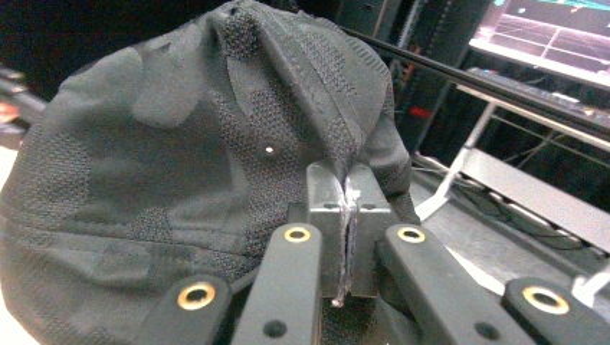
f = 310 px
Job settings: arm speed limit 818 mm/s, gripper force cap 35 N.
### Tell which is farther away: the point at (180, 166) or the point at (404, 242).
The point at (180, 166).

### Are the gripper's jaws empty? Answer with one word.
No

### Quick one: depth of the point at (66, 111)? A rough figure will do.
~13 centimeters.

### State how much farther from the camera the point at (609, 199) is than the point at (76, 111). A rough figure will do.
~139 centimeters.

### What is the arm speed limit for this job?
818 mm/s

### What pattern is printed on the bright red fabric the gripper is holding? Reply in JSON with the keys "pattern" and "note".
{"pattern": null, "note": "The fabric in the gripper is not bright red; it is dark grey or black, with a mesh-like texture in places and no clear printed pattern."}

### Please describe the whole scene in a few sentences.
A dark two-fingered gripper with metallic tips and brass-coloured rings at its joints is pinching a piece of dark, partly mesh fabric. The fabric bunches up and fills much of the view. Behind it on the right are a dark rail, a pale metal frame, some cables and part of a bright screen.

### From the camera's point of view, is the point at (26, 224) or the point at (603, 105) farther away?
The point at (603, 105).

